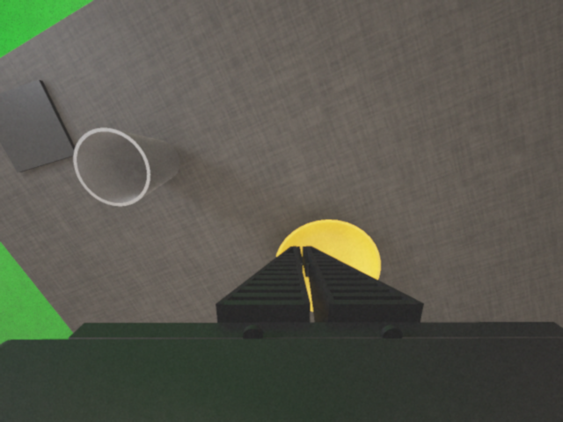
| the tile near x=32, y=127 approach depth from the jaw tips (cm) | 21.3 |
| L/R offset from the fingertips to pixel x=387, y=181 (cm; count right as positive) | 12.7 |
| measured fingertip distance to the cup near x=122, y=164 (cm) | 26.6 |
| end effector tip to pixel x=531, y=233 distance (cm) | 38.0 |
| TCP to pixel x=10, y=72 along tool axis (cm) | 21.9 |
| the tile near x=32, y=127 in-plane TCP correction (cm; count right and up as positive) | [-32.5, 6.7] |
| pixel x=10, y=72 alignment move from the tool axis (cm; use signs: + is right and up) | [-33.9, 13.1] |
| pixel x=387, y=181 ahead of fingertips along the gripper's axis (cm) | 19.7 |
